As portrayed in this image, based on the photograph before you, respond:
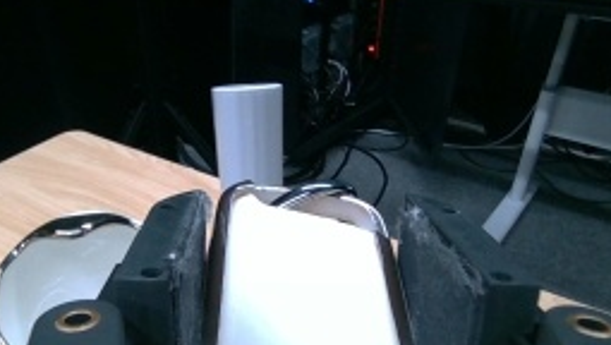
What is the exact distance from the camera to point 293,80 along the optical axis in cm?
163.7

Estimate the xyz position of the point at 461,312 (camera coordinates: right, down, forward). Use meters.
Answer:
(0.022, 0.020, 0.075)

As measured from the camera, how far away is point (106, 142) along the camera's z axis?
68.9cm

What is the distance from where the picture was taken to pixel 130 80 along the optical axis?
4.890 ft

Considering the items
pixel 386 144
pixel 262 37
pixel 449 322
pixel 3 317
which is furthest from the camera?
pixel 386 144

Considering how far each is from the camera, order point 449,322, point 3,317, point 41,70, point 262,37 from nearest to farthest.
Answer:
point 449,322 < point 3,317 < point 41,70 < point 262,37

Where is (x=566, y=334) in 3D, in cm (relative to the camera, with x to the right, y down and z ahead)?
(3.2, 2.0, 6.5)

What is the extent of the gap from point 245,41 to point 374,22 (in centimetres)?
73.7

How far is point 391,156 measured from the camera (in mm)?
1966

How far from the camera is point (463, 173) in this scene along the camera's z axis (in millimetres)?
1871

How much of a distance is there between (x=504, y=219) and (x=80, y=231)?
1.48m

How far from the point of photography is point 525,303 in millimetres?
71

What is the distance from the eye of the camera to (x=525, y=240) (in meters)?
1.56

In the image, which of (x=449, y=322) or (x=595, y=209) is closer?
(x=449, y=322)

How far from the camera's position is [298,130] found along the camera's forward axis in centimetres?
178.5

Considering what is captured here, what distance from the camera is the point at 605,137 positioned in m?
1.51

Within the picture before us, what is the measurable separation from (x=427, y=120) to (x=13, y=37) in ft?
4.18

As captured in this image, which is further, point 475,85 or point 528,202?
point 475,85

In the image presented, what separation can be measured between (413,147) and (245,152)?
1.92 meters

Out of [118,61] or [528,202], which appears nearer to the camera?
[118,61]

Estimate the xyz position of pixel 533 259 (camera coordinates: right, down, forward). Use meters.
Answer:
(0.629, 0.246, 1.488)

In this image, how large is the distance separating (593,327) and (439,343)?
0.02 m

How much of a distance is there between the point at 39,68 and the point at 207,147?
57.5 cm
